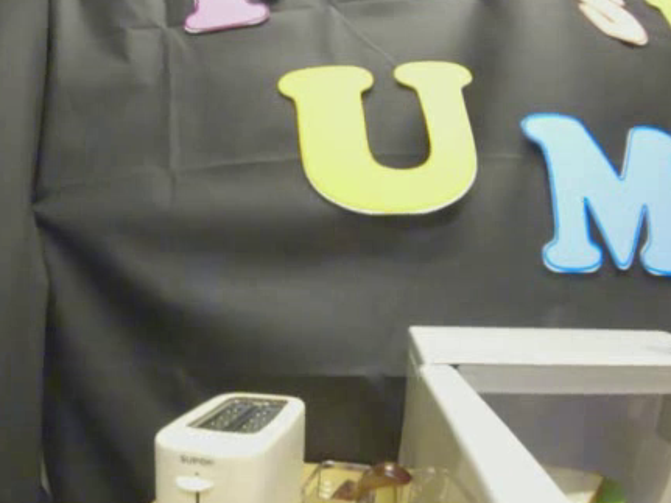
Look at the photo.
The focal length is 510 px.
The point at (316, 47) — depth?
approx. 93 centimeters
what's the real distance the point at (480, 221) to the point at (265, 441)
approx. 56 centimeters
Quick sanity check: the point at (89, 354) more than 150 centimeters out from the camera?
no
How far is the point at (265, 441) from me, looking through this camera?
approx. 48 centimeters
